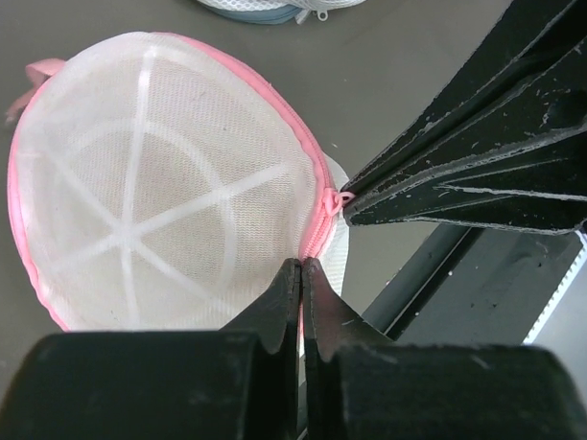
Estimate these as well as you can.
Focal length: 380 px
camera to pixel (400, 68) distance pls
a) 0.71 m
b) 0.34 m
c) 0.08 m
d) 0.17 m
b
camera to pixel (253, 170) distance pls
a) 0.33 m
b) 0.21 m
c) 0.09 m
d) 0.14 m
d
camera to pixel (15, 13) distance pls
a) 0.24 m
b) 0.41 m
a
